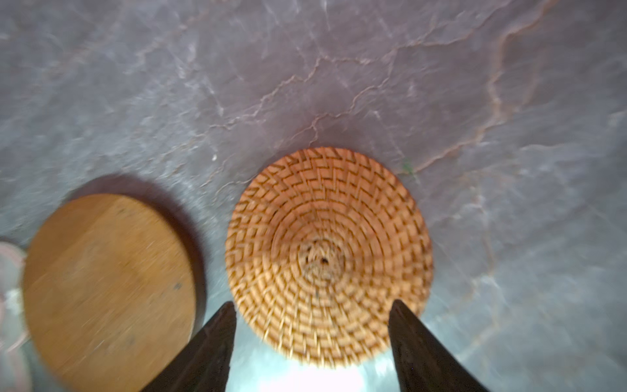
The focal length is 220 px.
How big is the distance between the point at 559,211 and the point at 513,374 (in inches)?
3.09

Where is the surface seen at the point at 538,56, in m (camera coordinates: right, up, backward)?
(0.113, 0.062, -0.108)

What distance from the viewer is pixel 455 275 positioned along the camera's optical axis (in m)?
0.11

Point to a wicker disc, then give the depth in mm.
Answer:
(326,251), 116 mm

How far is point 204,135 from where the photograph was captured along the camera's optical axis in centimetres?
12.7

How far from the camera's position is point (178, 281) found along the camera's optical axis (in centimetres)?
11.9

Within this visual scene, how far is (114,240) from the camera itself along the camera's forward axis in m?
0.12

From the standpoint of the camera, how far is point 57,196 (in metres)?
0.14

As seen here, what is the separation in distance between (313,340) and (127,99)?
0.552ft

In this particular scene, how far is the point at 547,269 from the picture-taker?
108mm

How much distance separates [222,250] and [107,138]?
0.10 meters

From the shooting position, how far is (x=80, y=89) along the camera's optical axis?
5.30 inches

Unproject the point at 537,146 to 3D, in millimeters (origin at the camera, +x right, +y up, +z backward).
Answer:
(112, 21, -108)

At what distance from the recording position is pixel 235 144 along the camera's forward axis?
125 mm

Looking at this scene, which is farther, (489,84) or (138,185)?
(138,185)

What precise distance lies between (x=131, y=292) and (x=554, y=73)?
243 mm
